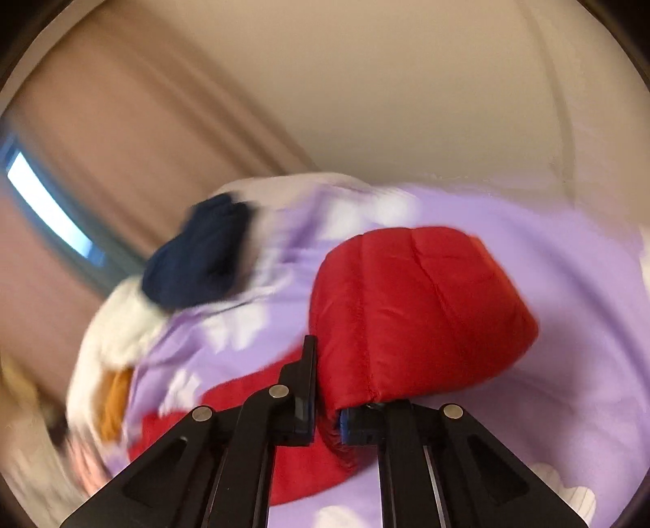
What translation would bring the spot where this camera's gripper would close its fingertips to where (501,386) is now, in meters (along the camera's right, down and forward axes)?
(0.125, 0.040, 0.005)

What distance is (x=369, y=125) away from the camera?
2.603 ft

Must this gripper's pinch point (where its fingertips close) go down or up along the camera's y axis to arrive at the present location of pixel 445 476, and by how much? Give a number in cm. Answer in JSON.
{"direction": "down", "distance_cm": 1.9}

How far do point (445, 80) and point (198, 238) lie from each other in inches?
28.53

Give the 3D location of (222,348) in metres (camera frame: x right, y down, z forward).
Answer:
(-0.156, 0.106, 0.353)

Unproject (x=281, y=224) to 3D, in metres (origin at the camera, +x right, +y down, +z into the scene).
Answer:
(-0.070, -0.091, 0.405)

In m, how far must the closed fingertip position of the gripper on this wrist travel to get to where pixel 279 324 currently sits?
0.173

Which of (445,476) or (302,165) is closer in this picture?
(445,476)

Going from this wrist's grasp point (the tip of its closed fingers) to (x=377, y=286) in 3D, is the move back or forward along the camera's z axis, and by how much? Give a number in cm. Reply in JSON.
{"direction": "back", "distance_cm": 2.6}

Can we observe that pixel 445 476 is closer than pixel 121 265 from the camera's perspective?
Yes

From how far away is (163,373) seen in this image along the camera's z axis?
0.427 meters

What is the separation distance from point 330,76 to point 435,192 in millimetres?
722

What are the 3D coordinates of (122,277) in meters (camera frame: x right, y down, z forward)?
(-1.009, -0.011, 0.965)

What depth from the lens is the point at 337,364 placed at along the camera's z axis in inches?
3.33

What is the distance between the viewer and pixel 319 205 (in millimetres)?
424

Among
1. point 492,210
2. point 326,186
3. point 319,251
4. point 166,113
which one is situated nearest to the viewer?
point 492,210

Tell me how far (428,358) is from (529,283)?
16.7cm

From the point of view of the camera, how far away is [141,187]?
35.81 inches

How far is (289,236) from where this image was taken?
38.7 cm

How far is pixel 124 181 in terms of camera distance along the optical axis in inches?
33.42

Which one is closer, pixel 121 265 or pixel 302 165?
pixel 121 265

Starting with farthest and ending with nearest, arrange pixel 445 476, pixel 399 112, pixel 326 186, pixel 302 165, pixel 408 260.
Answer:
1. pixel 302 165
2. pixel 399 112
3. pixel 326 186
4. pixel 408 260
5. pixel 445 476

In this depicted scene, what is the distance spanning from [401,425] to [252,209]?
492 mm

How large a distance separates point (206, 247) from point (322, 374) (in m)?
0.371

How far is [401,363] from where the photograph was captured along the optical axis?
0.250 feet

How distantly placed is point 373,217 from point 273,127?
109.9cm

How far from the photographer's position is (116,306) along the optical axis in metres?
0.521
